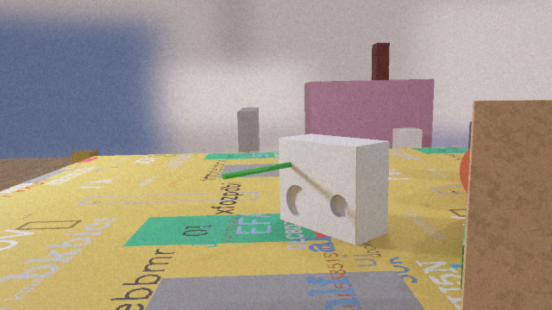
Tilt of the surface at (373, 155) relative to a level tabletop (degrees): 90 degrees
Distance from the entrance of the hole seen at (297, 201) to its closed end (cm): 0.4 centimetres
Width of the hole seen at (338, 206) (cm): 1.6 centimetres
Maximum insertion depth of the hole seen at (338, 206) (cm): 0.5 centimetres
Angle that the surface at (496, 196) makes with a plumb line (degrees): 35 degrees
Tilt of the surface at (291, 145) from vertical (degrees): 0 degrees
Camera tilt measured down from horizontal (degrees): 9 degrees
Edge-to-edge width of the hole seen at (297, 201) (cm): 2.5 centimetres
